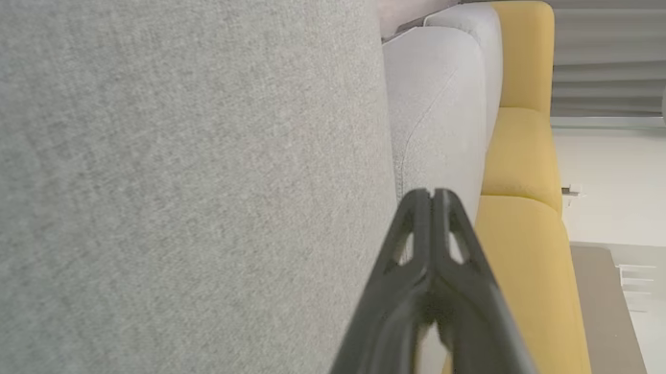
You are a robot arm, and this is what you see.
I want to know how far point (611, 103) is from the camera. No need to be exact.
Answer:
319 centimeters.
Quick one: point (577, 88) nearer the lens than point (168, 56)?
Answer:
No.
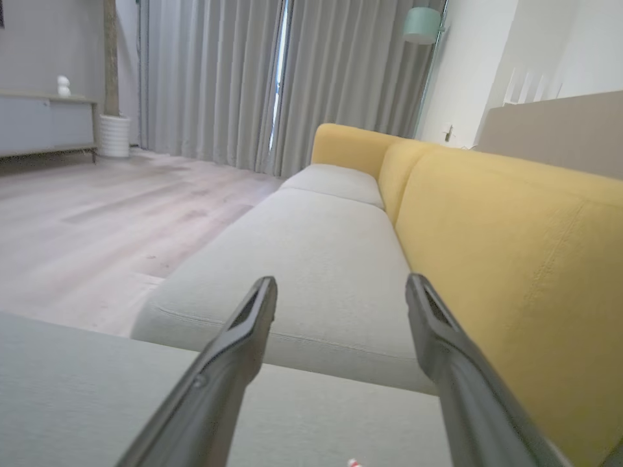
I want to know how far point (396, 404) is from the camera. No need to be exact.
Answer:
38 centimeters.
Quick one: point (134, 24) nearer the lens than point (359, 242)?
Answer:
No.
